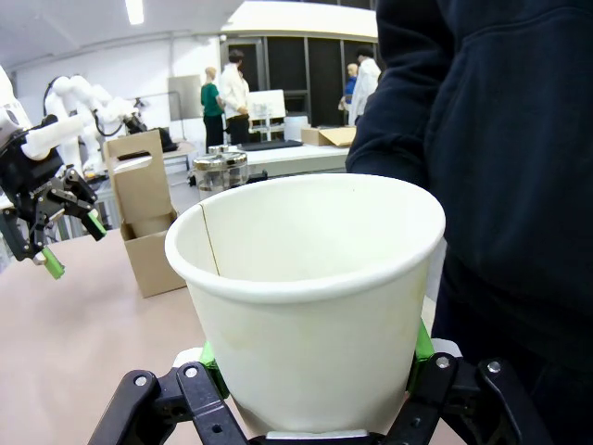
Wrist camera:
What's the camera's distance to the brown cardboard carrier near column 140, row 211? Roughly 51.0 centimeters.
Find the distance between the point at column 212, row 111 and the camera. Roughly 421.8 centimeters.
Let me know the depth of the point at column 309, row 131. Roughly 179.0 centimeters.
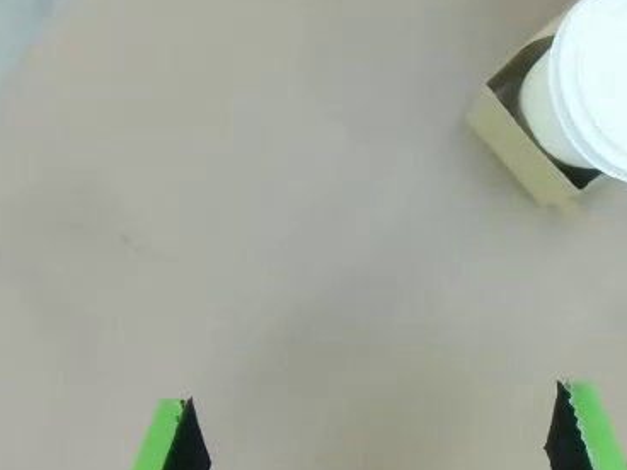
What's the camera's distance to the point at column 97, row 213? Roughly 44.2 centimeters.
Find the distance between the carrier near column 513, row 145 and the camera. Roughly 37.3 centimeters.
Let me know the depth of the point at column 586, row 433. Roughly 11.0 centimeters.
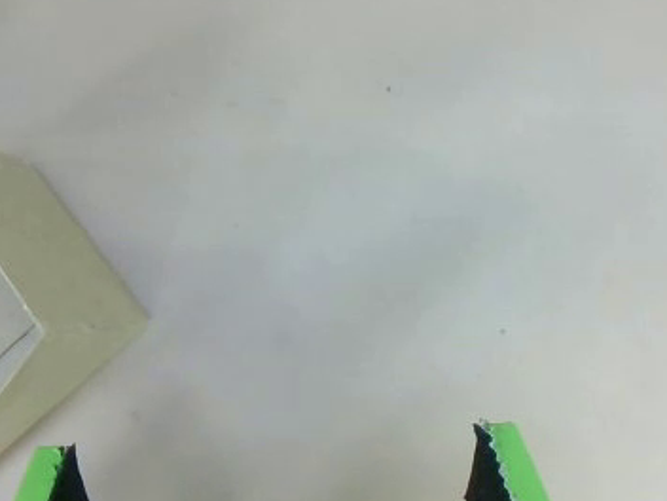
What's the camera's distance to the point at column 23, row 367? Roughly 16.0 centimeters.
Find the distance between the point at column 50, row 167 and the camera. Roughly 25.1 centimeters.
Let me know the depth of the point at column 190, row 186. Roughly 24.8 centimeters.
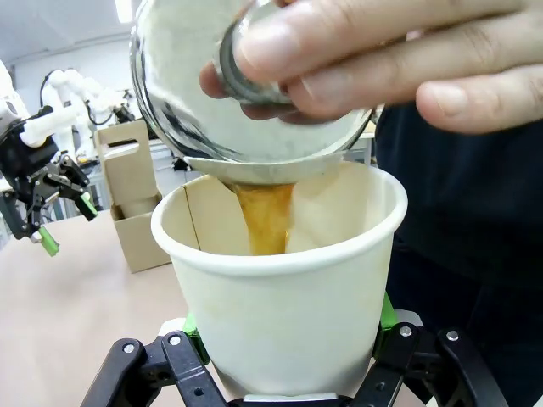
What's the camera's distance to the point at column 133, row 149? Roughly 48.5 centimeters.
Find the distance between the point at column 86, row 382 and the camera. Roughly 24.6 centimeters.
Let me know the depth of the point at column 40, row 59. Roughly 421.8 centimeters.
